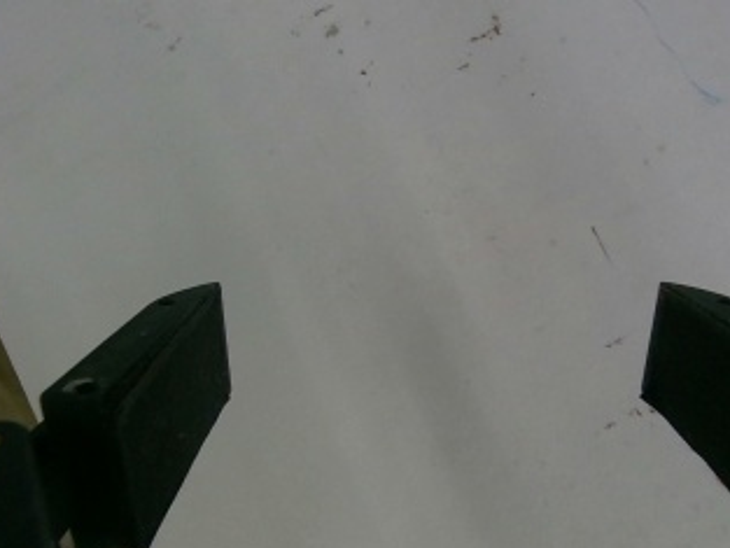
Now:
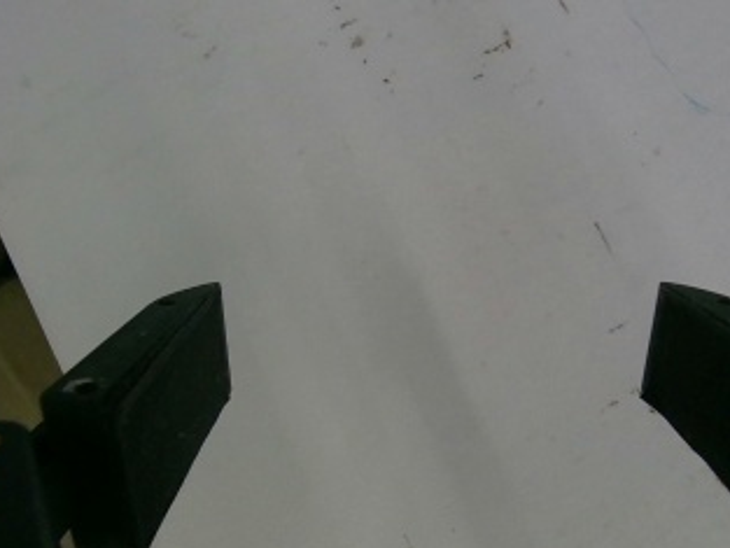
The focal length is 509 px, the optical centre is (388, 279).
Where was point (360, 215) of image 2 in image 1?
[334, 220]
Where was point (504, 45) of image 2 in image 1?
[493, 31]
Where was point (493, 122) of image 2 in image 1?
[479, 117]
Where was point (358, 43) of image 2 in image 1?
[332, 31]
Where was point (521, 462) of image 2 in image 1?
[507, 487]
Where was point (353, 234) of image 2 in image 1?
[327, 240]
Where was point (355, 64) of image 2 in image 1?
[330, 54]
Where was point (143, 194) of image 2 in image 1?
[106, 198]
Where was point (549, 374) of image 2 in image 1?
[538, 392]
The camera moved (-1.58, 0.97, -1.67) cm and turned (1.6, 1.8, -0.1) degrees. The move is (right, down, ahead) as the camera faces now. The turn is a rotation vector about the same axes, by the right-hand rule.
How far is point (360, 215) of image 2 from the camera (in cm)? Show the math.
Same point in image 1: (334, 220)
Lens distortion: small
With the camera's turn undone = (334, 220) rotated by (-1.6, -1.8, 0.1) degrees = (318, 234)
Shift in x = 318 - 360 = -42 px
Pixels from centre = 318 - 388 = -70 px
Depth = (focal length * move right - pixels from centre * move ahead) / shift = (509 * (-1.58) - (-70) * (-1.67)) / (-42) = (-804.22 - 116.9) / (-42) = -921.12 / (-42) = 21.9 cm
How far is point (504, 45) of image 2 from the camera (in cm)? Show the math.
Same point in image 1: (493, 31)
Lens distortion: small
With the camera's turn undone = (493, 31) rotated by (-1.6, -1.8, 0.1) degrees = (476, 50)
Shift in x = 476 - 504 = -28 px
Pixels from centre = 476 - 388 = 88 px
Depth = (focal length * move right - pixels from centre * move ahead) / shift = (509 * (-1.58) - 88 * (-1.67)) / (-28) = (-804.22 - (-146.96)) / (-28) = -657.26 / (-28) = 23.5 cm
